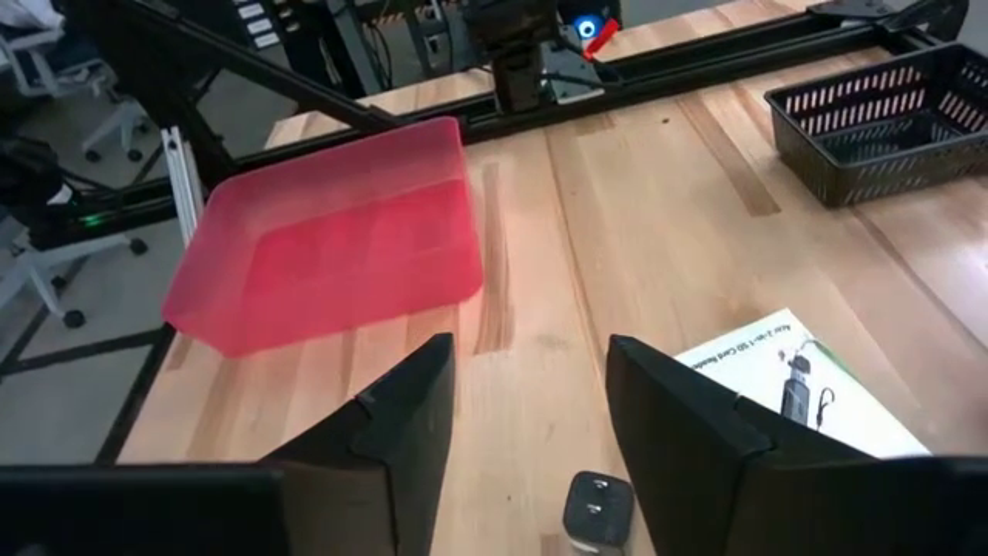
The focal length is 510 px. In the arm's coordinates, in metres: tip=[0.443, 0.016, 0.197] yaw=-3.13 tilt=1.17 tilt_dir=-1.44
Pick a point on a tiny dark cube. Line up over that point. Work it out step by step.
Tiny dark cube: at (595, 507)
Where the gripper would land: below the picture
Gap right in the picture ≈ -0.007 m
Gap up in the picture ≈ 0.029 m
Picture right, in the arm's axes = (cos(yaw), sin(yaw)) = (cos(-3.13), sin(-3.13)) = (-1.000, -0.012)
Picture up, in the arm's axes = (-sin(yaw), cos(yaw)) = (0.012, -1.000)
Move = gap right × picture right + gap up × picture up = -0.007 × (-1.000, -0.012) + 0.029 × (0.012, -1.000) = (0.007, -0.029) m
Goal = tip + move = (0.443, 0.016) + (0.007, -0.029) = (0.450, -0.013) m
Length of the move = √(0.007² + (-0.029)²) = 0.030 m
Lined up before the move (within 0.02 m)? 0.030 ≥ 0.02, so no
